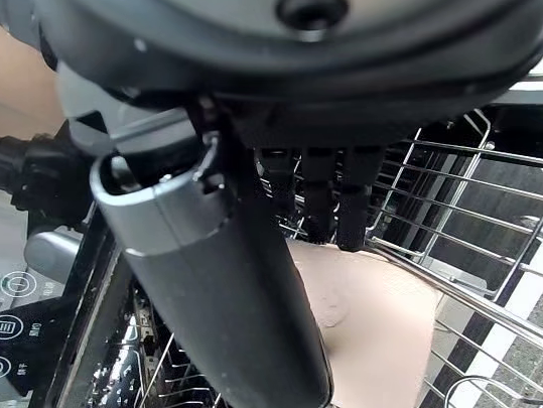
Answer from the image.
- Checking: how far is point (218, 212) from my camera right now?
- 58 mm
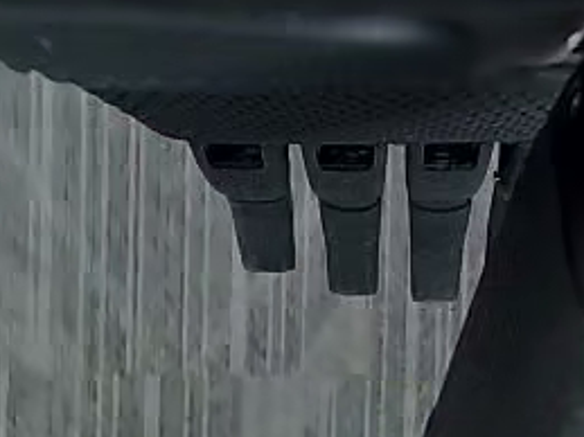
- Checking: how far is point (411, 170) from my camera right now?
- 128 mm
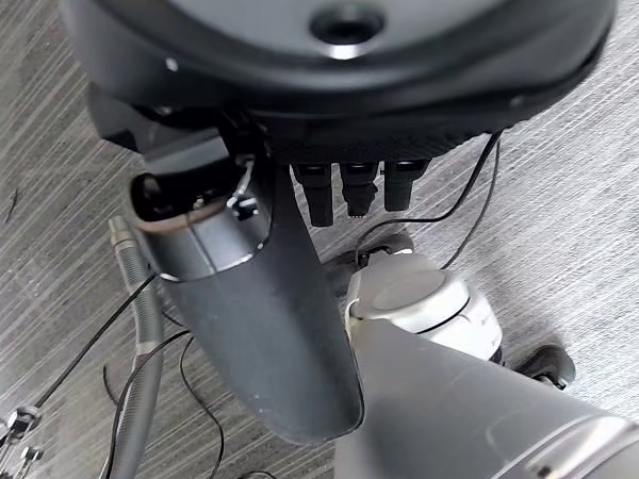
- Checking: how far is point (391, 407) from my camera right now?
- 153 mm
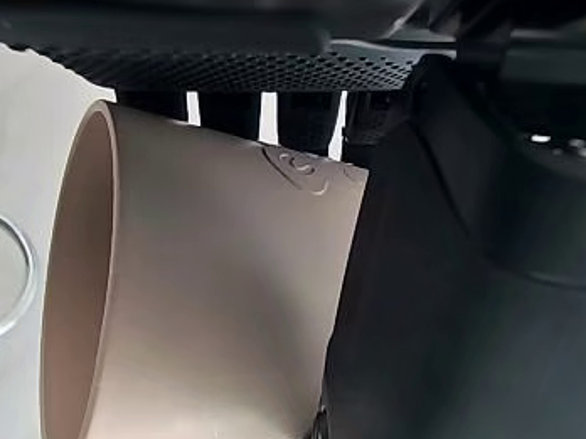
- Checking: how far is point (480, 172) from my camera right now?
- 55 mm
